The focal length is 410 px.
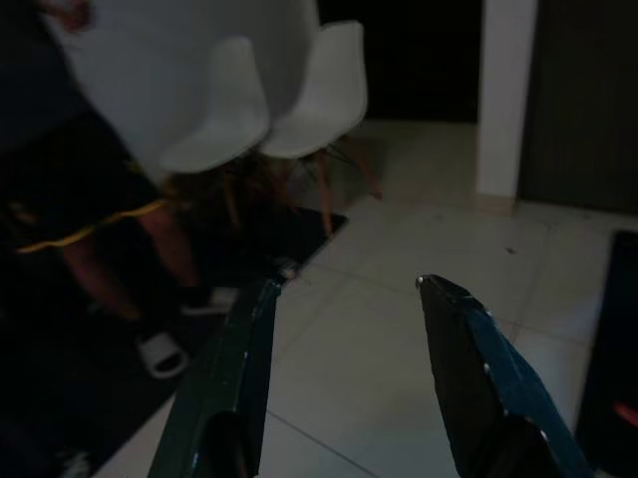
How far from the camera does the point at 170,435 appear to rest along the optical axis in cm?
6.5

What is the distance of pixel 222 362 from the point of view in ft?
0.242

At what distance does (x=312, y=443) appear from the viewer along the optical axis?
95.3 centimetres

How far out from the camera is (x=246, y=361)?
75mm

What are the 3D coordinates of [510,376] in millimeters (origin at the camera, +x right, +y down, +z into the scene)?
(33, 24, 71)

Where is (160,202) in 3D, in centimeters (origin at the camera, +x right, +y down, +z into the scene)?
(-42.4, -9.2, 104.9)

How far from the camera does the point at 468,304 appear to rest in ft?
0.292

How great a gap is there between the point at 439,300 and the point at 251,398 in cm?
4.9

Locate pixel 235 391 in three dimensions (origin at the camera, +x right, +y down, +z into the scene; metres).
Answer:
(-0.015, 0.026, 0.068)

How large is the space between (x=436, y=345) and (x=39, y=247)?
1.097m

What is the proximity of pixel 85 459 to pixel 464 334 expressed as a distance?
122.1 centimetres

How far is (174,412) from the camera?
0.223ft

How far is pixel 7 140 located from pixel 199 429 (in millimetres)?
1055

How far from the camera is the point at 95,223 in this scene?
3.247ft

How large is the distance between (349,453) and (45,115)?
1.018m

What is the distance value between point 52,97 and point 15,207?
259 millimetres

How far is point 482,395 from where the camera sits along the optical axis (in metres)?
0.072

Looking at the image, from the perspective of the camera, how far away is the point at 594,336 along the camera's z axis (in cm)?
105.4
